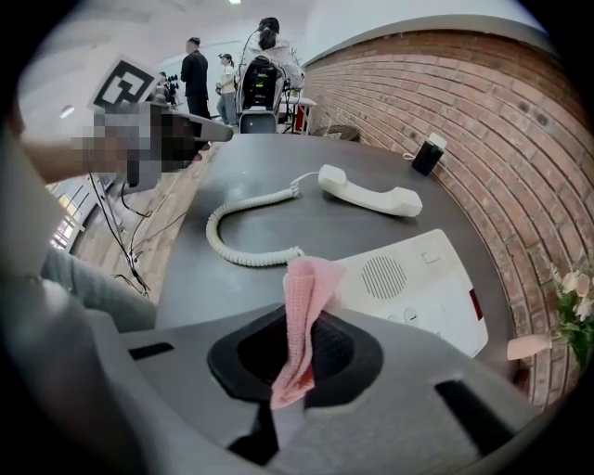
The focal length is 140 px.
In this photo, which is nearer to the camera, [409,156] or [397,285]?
[397,285]

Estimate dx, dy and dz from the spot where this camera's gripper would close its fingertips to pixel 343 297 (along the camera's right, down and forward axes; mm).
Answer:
(49, 6, 13)

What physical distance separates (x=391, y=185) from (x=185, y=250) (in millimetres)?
450

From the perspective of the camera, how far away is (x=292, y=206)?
22.6cm

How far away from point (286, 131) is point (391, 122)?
7.499 ft

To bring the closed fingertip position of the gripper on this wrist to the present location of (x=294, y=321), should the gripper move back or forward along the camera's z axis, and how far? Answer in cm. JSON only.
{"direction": "back", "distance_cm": 2.3}

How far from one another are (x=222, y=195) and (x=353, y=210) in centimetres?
23.6

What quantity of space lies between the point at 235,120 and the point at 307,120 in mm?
2277

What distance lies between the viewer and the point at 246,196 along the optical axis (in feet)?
0.754

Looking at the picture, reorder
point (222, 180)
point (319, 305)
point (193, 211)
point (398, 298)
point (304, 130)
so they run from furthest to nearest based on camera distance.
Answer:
point (304, 130), point (222, 180), point (193, 211), point (398, 298), point (319, 305)

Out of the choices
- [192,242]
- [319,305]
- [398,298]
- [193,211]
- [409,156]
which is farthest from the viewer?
[409,156]

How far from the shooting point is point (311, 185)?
0.871ft

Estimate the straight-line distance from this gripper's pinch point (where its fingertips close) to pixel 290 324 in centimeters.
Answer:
2.4

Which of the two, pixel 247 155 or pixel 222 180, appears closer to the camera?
pixel 222 180

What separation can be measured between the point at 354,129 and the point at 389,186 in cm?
95.9

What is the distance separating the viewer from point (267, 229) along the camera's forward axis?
194mm

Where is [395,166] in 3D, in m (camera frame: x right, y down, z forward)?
(0.331, -0.229, 0.394)

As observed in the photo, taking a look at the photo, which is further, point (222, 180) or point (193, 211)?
point (222, 180)

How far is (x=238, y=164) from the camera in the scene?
28.8 cm

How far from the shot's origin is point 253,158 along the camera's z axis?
30.9 cm

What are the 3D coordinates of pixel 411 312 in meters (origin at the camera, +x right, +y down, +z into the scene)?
(0.106, 0.074, 0.100)

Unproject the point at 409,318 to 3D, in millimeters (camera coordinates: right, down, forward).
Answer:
(103, 79, 97)

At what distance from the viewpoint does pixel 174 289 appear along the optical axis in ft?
0.420

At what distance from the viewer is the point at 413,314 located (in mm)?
98

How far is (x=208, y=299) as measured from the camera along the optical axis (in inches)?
5.17

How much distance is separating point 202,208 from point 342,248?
0.232 meters

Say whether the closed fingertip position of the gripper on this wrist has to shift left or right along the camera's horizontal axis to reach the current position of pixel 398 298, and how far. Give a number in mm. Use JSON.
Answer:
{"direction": "right", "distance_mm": 102}
